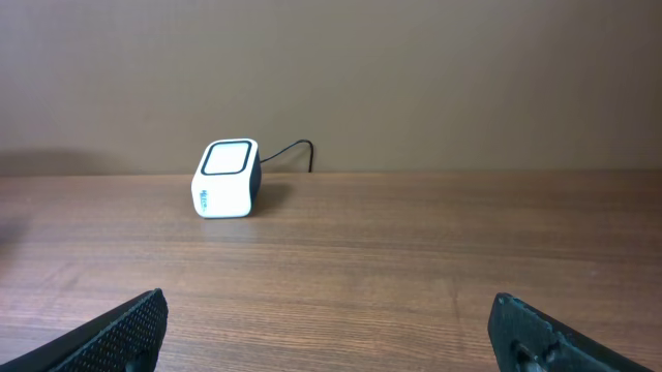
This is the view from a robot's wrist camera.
> Determine whether pixel column 515, row 93 is positioned at a distance of less than 20cm from the camera. Return JSON.
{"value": false}
> what is distance of pixel column 213, row 14 to the camera
In centimeters, please. Return JSON.
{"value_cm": 54.5}
> Check: pixel column 617, row 28 nearer than 95cm to camera? Return JSON.
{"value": true}
> Can you tell how far pixel column 243, row 31 is from the camera, in centimeters? Return JSON.
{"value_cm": 54.9}
> Distance of pixel column 206, row 113 from the lens, in centimeters? Return JSON.
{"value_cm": 62.2}
> Is pixel column 76, row 150 farther from the camera than pixel column 504, row 339, or is it the other way around? Return JSON.
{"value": "pixel column 76, row 150"}
